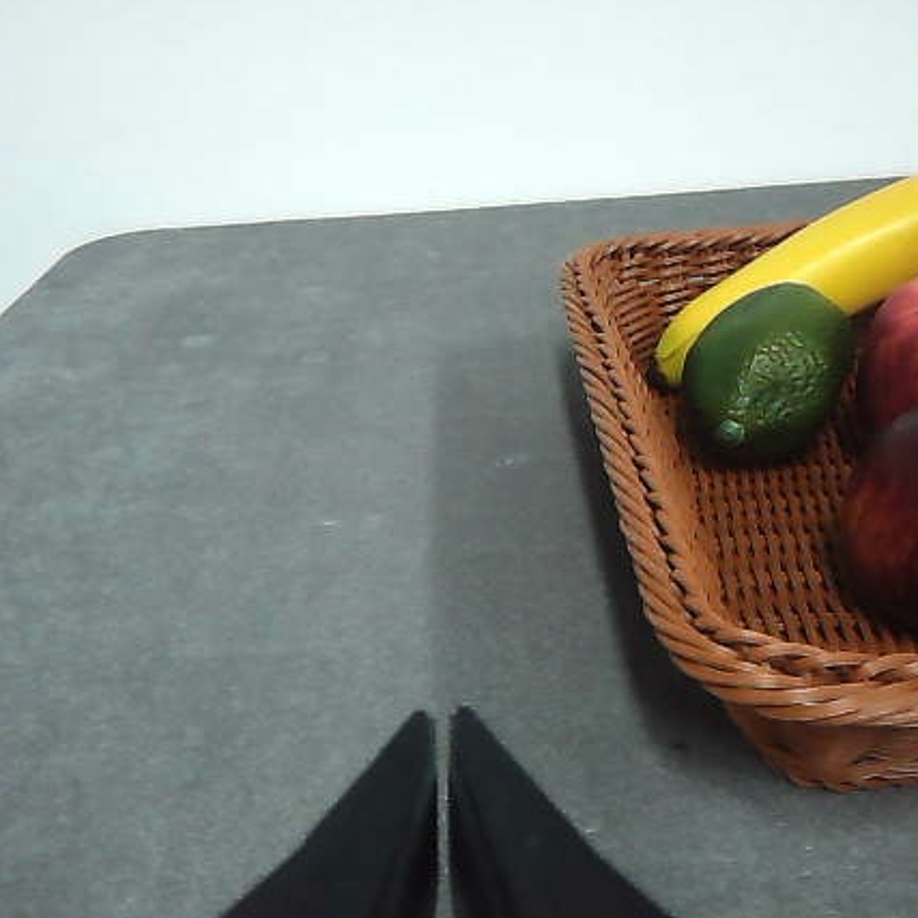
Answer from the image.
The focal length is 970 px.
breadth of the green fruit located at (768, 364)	5 centimetres.
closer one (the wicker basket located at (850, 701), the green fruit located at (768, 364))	The wicker basket.
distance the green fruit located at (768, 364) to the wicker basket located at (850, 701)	16 centimetres.
